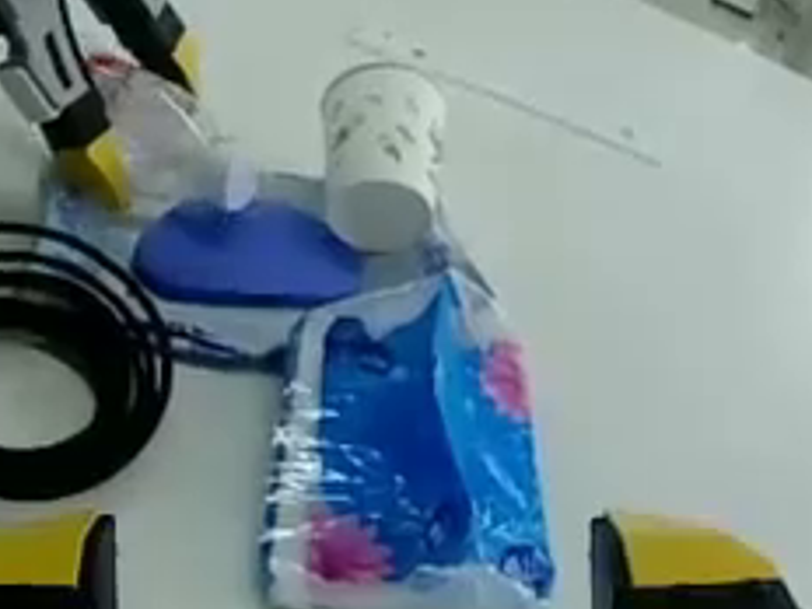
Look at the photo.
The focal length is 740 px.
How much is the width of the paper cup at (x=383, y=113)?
5.6 centimetres

